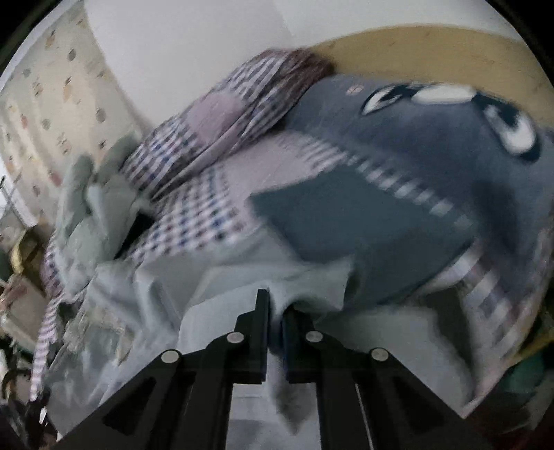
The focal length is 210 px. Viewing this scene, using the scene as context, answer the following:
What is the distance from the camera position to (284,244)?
0.361m

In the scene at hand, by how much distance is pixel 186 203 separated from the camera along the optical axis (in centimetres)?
64.0

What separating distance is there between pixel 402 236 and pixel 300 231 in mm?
173

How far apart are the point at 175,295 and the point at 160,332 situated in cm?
6.5

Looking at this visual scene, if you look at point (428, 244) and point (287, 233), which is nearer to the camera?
point (428, 244)

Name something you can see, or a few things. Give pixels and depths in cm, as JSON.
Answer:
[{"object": "grey pillow", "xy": [416, 166], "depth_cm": 30.2}]

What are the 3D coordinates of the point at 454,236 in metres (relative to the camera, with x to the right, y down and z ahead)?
(0.261, -0.004, 0.224)

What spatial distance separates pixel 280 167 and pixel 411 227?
0.436 m

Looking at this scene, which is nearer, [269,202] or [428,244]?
[428,244]

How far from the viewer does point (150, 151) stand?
2.303 feet

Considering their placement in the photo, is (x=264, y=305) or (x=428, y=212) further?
(x=428, y=212)

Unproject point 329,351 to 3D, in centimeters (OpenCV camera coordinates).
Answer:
(2.0, 4.1, 6.8)

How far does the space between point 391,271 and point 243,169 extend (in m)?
0.581

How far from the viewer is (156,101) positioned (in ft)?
2.945

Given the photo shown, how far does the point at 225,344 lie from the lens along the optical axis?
7.3 cm

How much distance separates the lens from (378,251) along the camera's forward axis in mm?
279

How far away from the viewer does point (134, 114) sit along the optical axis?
0.888 meters

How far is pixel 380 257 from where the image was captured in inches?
10.62
